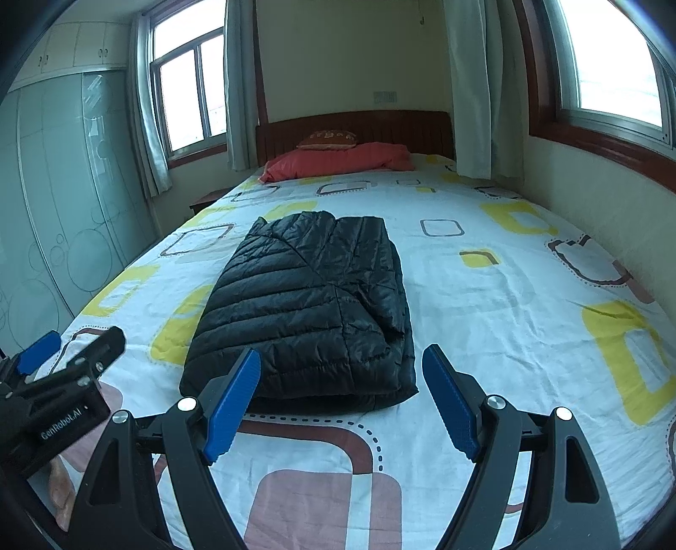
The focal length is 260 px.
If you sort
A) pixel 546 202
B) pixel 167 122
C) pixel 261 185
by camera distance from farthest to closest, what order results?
pixel 167 122 > pixel 261 185 > pixel 546 202

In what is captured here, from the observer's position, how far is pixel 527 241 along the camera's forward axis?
21.39 inches

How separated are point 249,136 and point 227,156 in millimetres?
304

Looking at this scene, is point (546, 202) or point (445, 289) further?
point (546, 202)

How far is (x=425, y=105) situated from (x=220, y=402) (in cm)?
212.6

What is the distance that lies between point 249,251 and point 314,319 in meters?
0.24

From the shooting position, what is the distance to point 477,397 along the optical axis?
7.7 cm

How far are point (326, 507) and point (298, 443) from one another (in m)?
0.08

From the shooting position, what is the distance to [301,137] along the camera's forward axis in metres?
1.72

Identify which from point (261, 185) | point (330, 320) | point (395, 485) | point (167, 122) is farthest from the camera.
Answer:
point (167, 122)

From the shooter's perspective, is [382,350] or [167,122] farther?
[167,122]

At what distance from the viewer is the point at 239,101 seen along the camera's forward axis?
4.950ft

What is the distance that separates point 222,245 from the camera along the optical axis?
28.02 inches

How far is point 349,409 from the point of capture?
26.9cm

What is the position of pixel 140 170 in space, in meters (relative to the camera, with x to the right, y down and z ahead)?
(-2.037, -1.155, 1.837)

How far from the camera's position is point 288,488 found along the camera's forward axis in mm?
193

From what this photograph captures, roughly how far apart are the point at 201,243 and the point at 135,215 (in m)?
2.07

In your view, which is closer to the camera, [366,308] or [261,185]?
[366,308]

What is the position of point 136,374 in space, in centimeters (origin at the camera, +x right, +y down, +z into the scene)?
(-34.3, 14.5, 31.2)

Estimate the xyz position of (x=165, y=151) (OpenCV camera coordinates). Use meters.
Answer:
(-1.776, -1.341, 1.899)

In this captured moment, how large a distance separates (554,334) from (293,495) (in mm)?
410

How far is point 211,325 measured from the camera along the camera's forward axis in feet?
1.02

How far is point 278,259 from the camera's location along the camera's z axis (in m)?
0.39
